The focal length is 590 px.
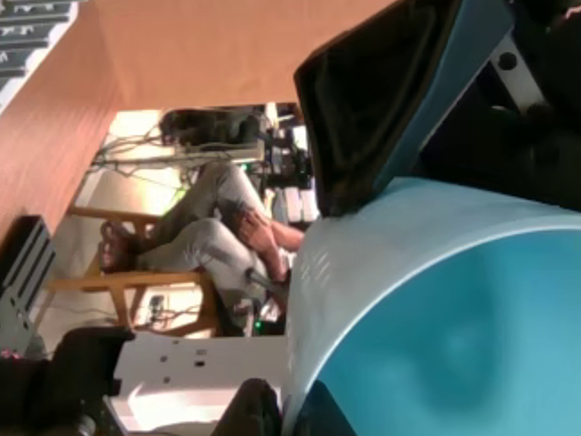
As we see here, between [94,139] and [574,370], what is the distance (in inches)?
30.91

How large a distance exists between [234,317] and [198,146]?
1480 millimetres

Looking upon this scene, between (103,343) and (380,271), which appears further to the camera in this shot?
(103,343)

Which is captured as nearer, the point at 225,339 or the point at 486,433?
the point at 486,433

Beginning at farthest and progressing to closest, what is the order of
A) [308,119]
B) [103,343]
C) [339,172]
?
[103,343] > [308,119] > [339,172]

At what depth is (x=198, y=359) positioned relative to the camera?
0.456 meters

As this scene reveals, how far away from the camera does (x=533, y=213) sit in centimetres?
8.6

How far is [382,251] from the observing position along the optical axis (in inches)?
3.62

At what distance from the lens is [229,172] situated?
7.754ft

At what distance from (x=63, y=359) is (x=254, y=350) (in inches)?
6.09

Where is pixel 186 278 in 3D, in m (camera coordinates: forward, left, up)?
(2.055, 0.367, -0.211)

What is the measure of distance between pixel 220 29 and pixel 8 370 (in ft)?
1.801

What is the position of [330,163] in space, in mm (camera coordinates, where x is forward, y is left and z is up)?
(158, -11, 15)

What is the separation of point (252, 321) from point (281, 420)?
2.031m

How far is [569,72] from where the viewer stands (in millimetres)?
187

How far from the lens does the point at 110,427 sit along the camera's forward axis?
1.515 ft

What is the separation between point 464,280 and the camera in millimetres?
141

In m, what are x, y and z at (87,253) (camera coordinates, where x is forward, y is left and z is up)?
(2.397, 0.840, -0.144)

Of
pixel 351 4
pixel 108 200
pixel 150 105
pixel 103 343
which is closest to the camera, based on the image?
pixel 103 343

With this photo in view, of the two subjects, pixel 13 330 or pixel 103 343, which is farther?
pixel 13 330

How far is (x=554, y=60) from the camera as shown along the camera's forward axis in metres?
0.187

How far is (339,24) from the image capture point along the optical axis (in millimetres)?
811

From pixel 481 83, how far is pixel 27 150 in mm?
566
